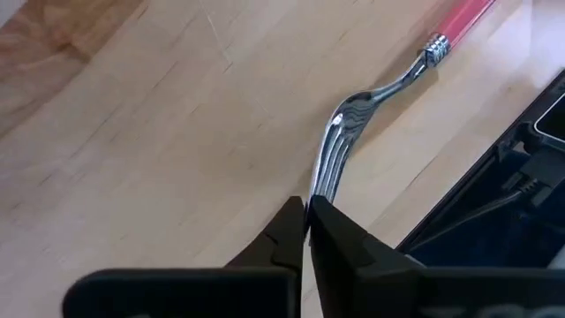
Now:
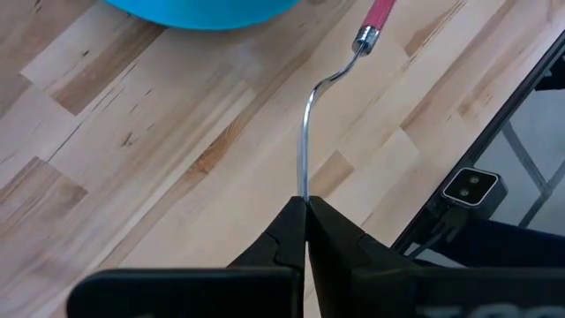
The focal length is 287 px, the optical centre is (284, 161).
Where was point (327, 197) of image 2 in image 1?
[380, 133]
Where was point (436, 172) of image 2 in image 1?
[528, 93]
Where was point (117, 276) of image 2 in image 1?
on the gripper
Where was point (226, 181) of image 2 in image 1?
[159, 89]
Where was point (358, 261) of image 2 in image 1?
on the gripper
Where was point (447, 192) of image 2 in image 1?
[539, 126]
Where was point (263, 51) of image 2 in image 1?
out of view
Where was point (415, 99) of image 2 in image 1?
out of view
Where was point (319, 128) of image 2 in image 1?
out of view
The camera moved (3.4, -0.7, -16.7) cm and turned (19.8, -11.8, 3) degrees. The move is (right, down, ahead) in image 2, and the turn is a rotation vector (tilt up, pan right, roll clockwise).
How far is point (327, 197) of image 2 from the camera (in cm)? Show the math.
In image 1: (380, 133)
Lens distortion: small
Corrected for the turn = (380, 133) rotated by (-19.8, 11.8, -3) degrees = (457, 229)
Shift in x = 457 - 327 = 130 px
Pixels from centre = 457 - 284 = 173 px
Depth = (focal length * move right - pixels from centre * move ahead) / shift = (287 * 3.4 - 173 * (-16.7)) / 130 = (975.8 - (-2889.1)) / 130 = 3864.9 / 130 = 29.7 cm
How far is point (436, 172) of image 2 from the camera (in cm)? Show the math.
In image 1: (528, 93)
Lens distortion: small
Corrected for the turn = (528, 93) rotated by (-19.8, 11.8, -3) degrees = (639, 173)
Shift in x = 639 - 436 = 203 px
Pixels from centre = 639 - 284 = 355 px
Depth = (focal length * move right - pixels from centre * move ahead) / shift = (287 * 3.4 - 355 * (-16.7)) / 203 = (975.8 - (-5928.5)) / 203 = 6904.3 / 203 = 34.0 cm
